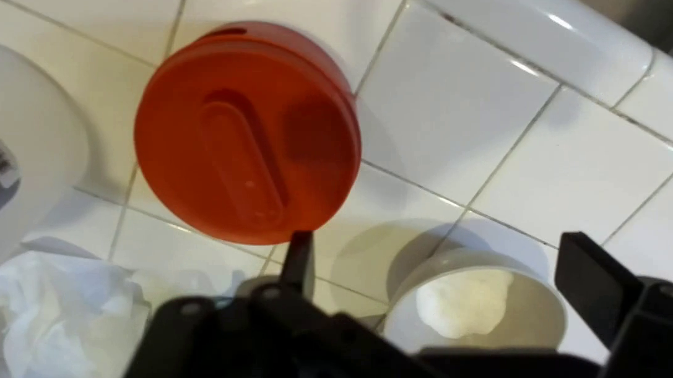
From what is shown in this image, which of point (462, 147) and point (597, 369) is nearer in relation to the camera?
point (597, 369)

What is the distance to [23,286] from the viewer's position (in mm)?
339

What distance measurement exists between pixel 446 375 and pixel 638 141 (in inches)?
11.09

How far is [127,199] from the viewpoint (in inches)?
13.00

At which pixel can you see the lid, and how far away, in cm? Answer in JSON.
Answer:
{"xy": [246, 140], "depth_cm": 22.5}

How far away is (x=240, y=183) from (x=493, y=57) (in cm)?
16.5

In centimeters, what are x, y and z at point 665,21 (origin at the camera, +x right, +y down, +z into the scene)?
(83.6, -42.6, 113.4)

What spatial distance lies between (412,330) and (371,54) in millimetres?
206

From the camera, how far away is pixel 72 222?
34.2 centimetres

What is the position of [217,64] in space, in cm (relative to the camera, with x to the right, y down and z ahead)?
(-5.6, -5.9, 21.6)

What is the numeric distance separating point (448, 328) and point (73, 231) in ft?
0.976

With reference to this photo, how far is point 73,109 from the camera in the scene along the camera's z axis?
29.6cm

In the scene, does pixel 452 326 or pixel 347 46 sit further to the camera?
pixel 452 326

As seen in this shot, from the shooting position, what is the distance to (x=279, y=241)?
265mm

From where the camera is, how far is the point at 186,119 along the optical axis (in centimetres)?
23.0

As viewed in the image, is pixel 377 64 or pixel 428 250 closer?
pixel 377 64

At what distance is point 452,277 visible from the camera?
345 mm

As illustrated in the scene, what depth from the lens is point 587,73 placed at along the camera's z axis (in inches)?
10.68
